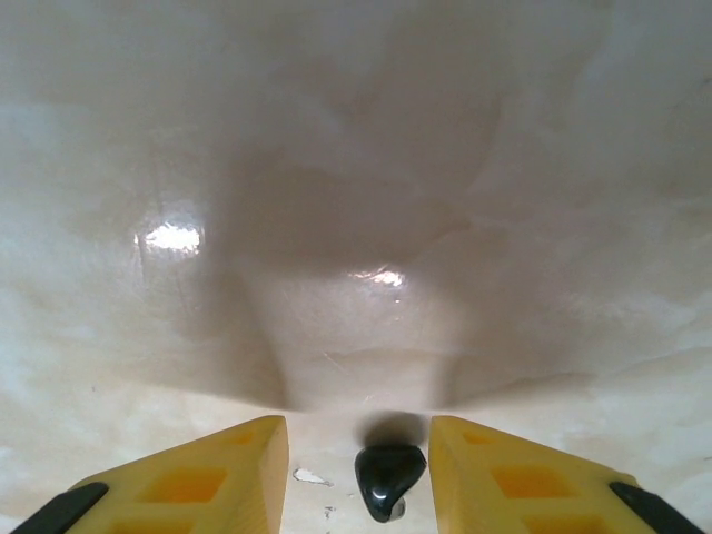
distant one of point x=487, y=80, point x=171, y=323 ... point x=171, y=323
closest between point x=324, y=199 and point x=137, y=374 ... point x=324, y=199
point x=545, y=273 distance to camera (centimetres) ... 8
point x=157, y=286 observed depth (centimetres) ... 8
